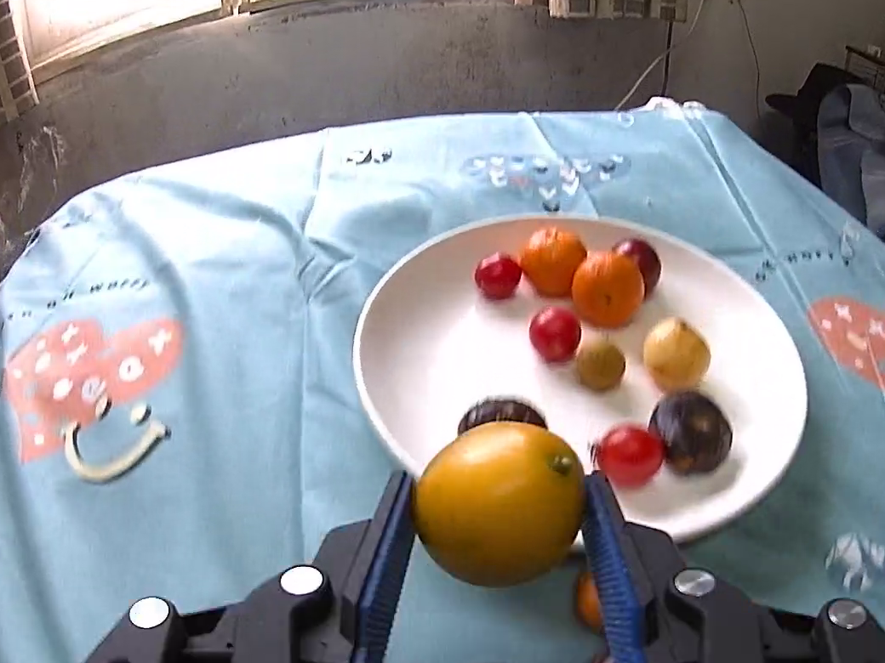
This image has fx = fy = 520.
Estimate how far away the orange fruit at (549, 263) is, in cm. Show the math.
Physical size ≈ 4.5 cm
Edge pixels: (537, 292), (564, 229)
Apparent size = √((564 - 537)² + (292 - 229)²) = 69 px
Depth = focal length · physical size / apparent size = 520 · 4.5 / 69 = 33.9 cm
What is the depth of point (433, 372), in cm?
29.4
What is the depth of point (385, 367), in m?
0.277
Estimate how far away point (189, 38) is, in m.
0.748
